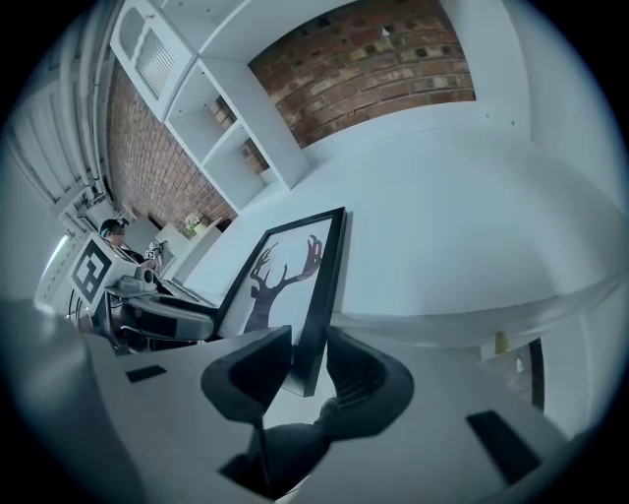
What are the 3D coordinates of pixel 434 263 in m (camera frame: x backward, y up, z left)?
(-0.103, -0.007, -0.103)

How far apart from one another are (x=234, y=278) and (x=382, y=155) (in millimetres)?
431

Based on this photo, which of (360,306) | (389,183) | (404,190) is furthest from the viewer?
(389,183)

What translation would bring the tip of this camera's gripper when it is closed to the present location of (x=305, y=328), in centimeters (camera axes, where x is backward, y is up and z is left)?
(-0.4, -0.5, -0.2)

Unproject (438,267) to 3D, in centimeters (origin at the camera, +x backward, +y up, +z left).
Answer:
(-9.9, -1.0, -10.4)

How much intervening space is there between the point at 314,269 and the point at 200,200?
1333mm

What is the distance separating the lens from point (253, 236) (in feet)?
1.061

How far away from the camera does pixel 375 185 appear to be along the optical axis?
225 millimetres

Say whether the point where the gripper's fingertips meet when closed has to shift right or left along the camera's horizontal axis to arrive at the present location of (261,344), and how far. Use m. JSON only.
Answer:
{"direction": "left", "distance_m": 0.020}

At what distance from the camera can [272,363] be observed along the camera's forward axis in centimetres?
7.4

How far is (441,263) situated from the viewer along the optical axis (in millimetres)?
100

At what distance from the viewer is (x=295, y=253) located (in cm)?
16.6

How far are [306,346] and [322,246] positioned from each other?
95mm

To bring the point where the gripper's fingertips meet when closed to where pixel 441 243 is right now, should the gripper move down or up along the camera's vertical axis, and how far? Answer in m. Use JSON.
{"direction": "up", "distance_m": 0.063}

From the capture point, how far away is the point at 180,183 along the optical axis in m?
0.911

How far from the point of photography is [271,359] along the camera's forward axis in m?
0.074

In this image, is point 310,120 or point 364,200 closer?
point 364,200

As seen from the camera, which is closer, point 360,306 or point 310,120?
point 360,306

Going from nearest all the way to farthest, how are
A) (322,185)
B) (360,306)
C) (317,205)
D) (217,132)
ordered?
1. (360,306)
2. (317,205)
3. (322,185)
4. (217,132)

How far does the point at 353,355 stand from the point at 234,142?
669mm

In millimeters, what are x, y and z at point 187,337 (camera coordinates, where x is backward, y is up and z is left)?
(-114, -85, 127)

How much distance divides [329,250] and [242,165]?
2.233ft

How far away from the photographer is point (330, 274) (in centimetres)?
13.4

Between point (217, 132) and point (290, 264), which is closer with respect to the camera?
point (290, 264)

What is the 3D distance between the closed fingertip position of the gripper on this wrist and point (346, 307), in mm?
40

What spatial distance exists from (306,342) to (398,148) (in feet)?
1.486

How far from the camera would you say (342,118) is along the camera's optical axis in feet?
1.501
